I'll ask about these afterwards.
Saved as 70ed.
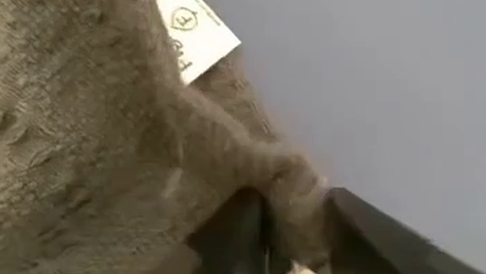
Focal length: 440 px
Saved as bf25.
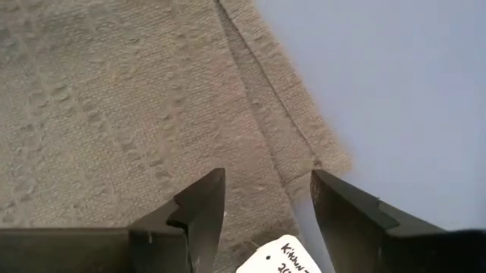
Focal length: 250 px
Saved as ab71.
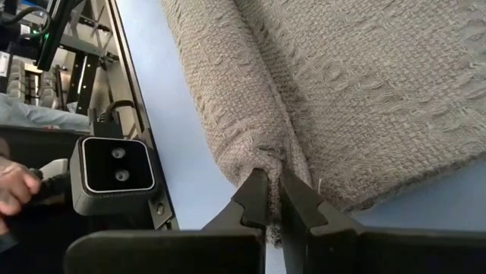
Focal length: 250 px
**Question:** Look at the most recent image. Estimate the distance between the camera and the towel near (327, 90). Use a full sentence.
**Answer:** Looking through the camera, the towel near (327, 90) is about 122mm away.

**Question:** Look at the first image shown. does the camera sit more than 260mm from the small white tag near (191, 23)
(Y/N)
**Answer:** N

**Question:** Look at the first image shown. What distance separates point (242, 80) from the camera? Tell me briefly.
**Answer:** The camera is separated from point (242, 80) by 114mm.

